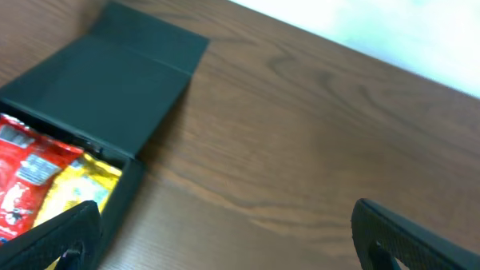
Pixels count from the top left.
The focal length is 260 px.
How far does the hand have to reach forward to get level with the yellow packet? Roughly 8.0 inches.
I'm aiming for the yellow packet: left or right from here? Left.
